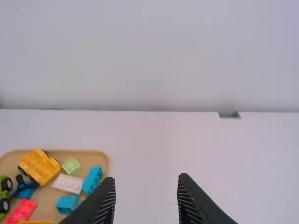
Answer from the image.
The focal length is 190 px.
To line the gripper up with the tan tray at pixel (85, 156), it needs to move 5.9 inches left.
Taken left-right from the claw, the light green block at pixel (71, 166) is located 6.6 inches left.
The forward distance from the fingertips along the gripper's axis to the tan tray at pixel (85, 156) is 12.3 inches.
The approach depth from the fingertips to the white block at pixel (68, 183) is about 9.1 inches.
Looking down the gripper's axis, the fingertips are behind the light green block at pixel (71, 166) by 10.6 inches.
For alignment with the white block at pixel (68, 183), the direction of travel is left.
